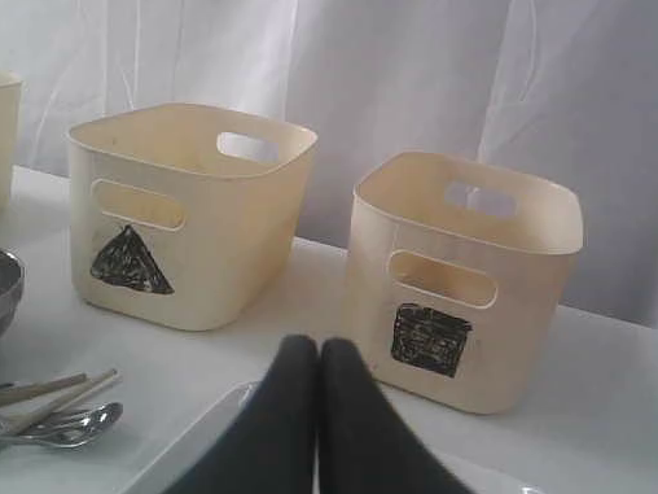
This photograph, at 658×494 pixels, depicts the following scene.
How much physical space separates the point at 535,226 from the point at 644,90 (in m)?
0.200

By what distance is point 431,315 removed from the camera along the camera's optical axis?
0.492 m

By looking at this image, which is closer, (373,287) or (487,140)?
(373,287)

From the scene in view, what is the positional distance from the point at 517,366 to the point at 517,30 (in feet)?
1.271

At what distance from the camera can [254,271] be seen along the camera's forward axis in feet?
1.940

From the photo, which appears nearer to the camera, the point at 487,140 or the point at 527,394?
the point at 527,394

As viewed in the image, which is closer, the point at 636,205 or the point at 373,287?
the point at 373,287

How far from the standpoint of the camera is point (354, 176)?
2.661 feet

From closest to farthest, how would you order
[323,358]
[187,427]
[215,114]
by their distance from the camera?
[323,358]
[187,427]
[215,114]

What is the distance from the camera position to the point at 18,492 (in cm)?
37.9

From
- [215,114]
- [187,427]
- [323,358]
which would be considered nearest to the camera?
[323,358]

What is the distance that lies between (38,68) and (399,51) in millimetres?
512

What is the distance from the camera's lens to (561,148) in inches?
29.16

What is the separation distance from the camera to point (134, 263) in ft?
1.742

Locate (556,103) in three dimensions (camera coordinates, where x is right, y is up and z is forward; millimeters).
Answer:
(256, 163, 720)

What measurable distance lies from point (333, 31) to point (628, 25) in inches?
12.59

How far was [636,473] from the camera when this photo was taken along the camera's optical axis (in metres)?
0.482

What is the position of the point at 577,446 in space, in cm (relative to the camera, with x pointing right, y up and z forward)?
(18.7, -15.0, 50.1)

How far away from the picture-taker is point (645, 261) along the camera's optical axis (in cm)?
77.5

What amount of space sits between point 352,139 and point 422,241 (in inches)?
13.93

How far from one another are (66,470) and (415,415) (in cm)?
25.1

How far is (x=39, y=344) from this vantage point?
51.3 centimetres

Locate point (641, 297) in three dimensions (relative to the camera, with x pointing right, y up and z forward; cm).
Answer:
(38.0, -6.0, 79.4)
